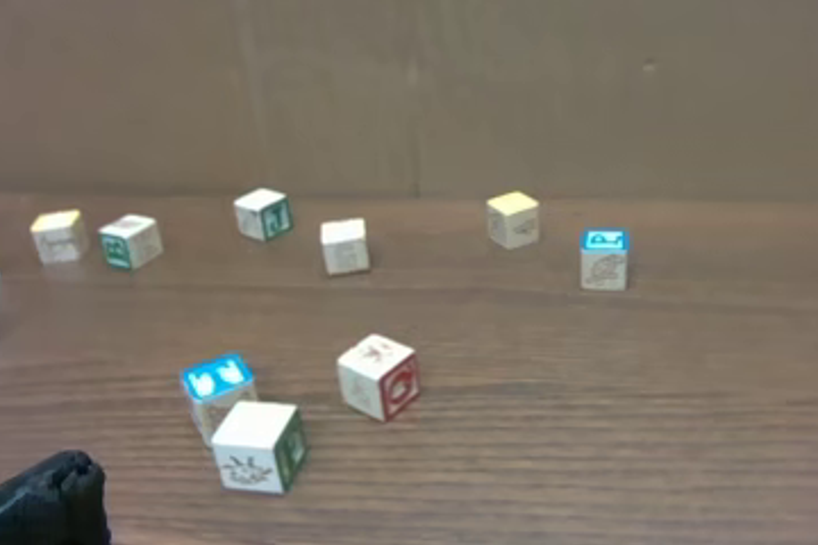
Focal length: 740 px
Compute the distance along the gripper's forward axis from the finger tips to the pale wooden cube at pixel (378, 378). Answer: Approx. 23.7 centimeters.
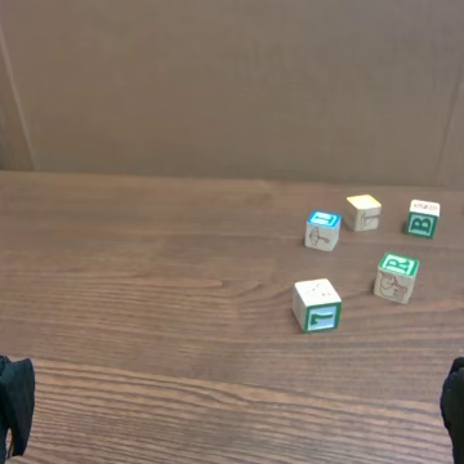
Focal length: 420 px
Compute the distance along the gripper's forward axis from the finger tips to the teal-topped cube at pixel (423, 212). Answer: Approx. 35.2 centimeters.
